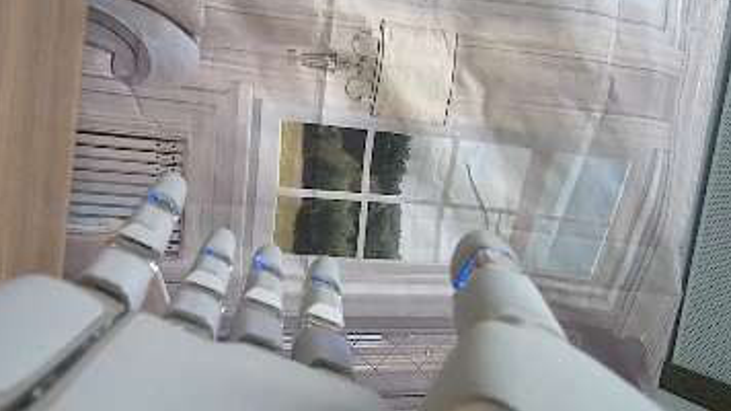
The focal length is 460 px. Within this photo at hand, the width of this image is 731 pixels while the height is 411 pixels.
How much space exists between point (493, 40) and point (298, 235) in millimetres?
352

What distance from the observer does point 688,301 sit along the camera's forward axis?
150.1cm

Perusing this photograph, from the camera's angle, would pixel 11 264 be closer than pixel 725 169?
Yes

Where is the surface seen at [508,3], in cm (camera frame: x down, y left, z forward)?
(-23.8, -17.6, 64.8)

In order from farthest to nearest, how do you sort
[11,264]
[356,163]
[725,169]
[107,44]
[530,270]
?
[725,169] → [530,270] → [356,163] → [107,44] → [11,264]

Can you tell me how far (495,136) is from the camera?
0.692 m

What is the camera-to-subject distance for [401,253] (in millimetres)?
680

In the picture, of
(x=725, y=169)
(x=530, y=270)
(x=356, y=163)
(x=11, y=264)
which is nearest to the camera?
(x=11, y=264)

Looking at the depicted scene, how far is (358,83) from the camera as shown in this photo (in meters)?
0.620

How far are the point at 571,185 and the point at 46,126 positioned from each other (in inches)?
26.64

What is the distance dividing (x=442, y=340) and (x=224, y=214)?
369mm

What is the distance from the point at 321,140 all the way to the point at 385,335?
27.5 centimetres

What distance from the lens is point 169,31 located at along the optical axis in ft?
1.754

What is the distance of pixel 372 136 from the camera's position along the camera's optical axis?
643mm

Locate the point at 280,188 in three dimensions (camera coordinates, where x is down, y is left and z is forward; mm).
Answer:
(-21, 116, 599)

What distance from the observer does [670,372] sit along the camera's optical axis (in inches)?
59.34

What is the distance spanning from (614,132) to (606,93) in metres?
0.053

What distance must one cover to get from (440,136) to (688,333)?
1235mm

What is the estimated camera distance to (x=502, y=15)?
2.132 ft

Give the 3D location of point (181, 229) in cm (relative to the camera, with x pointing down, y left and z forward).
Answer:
(2.8, 23.8, 55.5)

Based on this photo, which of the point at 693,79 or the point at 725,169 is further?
the point at 725,169

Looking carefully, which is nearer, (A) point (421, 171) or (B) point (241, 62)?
(B) point (241, 62)

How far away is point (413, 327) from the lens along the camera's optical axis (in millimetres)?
687
